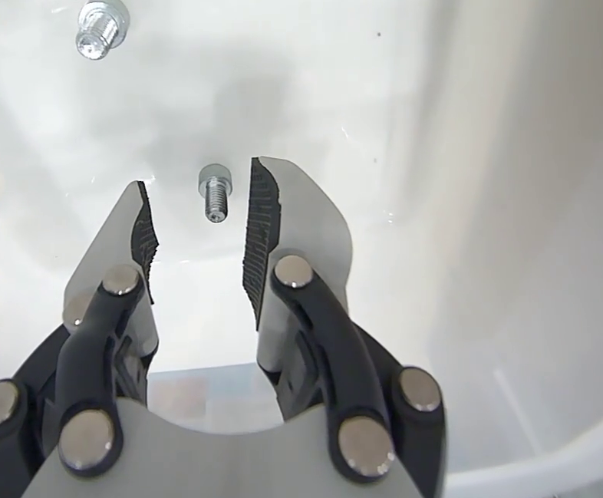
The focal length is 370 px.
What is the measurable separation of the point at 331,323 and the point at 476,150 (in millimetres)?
104

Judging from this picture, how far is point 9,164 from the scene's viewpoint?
113 mm

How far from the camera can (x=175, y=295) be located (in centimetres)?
19.0

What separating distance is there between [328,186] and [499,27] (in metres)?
0.075

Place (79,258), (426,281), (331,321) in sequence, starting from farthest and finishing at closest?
(426,281) → (79,258) → (331,321)

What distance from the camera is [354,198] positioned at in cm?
15.6

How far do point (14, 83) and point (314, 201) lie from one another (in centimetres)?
9.8

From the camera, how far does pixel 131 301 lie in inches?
3.08

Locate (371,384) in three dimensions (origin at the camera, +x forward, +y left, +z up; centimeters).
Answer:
(7.4, -1.2, -2.4)

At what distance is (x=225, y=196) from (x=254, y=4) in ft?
0.210

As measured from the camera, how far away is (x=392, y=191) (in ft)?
0.516

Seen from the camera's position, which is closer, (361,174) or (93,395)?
(93,395)

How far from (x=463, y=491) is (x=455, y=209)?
0.336ft

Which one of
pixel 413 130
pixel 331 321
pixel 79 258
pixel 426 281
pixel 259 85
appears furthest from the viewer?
pixel 426 281

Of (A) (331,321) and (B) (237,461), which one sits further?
(A) (331,321)

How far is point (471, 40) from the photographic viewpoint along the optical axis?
112 mm

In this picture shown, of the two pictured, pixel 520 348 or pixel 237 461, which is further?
pixel 520 348

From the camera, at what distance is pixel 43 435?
63 mm

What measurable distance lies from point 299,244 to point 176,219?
2.94 inches

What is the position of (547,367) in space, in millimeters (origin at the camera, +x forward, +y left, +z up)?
(110, -63, -30)

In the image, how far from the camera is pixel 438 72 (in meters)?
0.118

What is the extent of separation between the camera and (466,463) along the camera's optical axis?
0.122m

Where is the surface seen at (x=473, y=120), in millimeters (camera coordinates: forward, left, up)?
(136, -60, 45)
